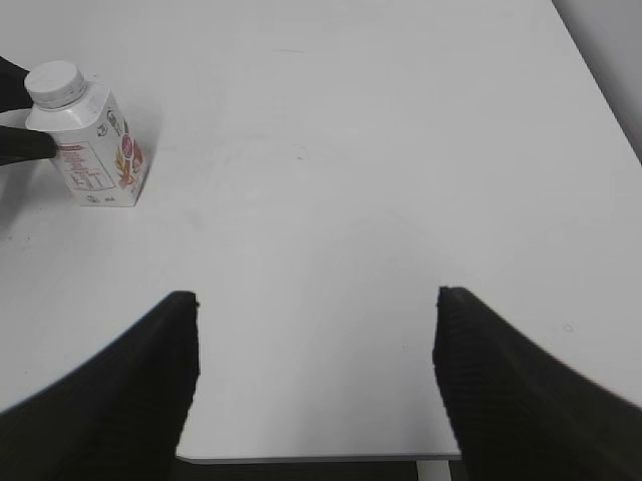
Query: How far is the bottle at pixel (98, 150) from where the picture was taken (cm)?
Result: Roughly 39.6 cm
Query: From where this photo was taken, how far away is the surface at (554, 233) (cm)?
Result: Roughly 41.5 cm
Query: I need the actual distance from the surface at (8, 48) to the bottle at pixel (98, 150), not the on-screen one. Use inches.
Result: Roughly 13.5 in
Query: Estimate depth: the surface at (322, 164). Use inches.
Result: Roughly 18.7 in
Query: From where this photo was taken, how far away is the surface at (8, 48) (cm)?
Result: Roughly 61.4 cm
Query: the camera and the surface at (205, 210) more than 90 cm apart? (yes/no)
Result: No
